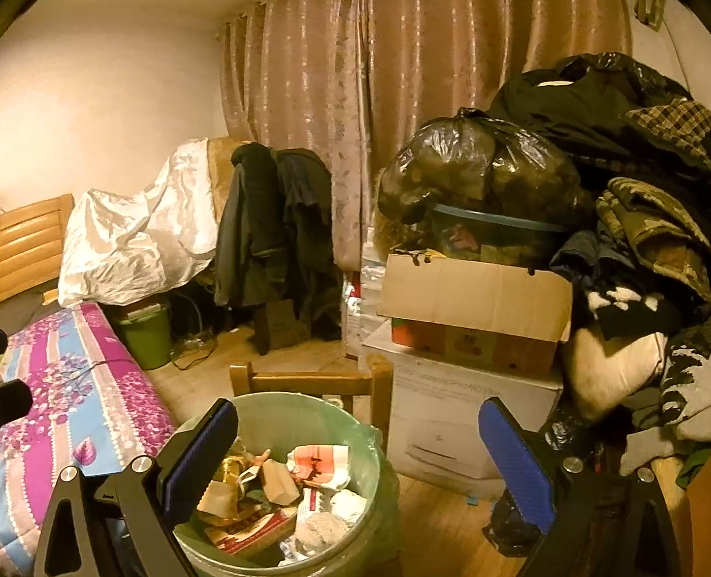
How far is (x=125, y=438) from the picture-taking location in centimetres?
28.1

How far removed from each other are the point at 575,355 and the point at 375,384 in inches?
17.77

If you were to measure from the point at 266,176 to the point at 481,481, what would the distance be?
1.342 meters

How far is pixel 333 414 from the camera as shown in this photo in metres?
0.357

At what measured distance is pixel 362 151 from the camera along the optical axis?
1219mm

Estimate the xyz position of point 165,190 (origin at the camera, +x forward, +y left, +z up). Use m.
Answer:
(1.573, 1.196, 0.648)

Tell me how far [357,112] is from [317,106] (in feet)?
1.442

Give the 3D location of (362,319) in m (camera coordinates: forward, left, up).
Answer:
(1.108, -0.026, -0.113)

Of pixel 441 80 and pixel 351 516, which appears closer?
pixel 351 516

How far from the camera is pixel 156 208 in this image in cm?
147.9

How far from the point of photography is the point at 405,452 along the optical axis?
0.774 meters

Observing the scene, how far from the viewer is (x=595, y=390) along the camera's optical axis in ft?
1.414

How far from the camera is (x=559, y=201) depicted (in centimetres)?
43.3

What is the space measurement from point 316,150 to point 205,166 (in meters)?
0.669

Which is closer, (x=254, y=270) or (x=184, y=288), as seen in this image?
(x=254, y=270)

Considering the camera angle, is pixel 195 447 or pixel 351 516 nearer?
pixel 195 447

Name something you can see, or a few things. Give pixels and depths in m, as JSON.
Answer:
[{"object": "bin", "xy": [359, 540], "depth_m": 0.190}, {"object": "dark plastic bag", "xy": [477, 161], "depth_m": 0.459}]

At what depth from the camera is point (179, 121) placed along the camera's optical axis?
5.951 ft
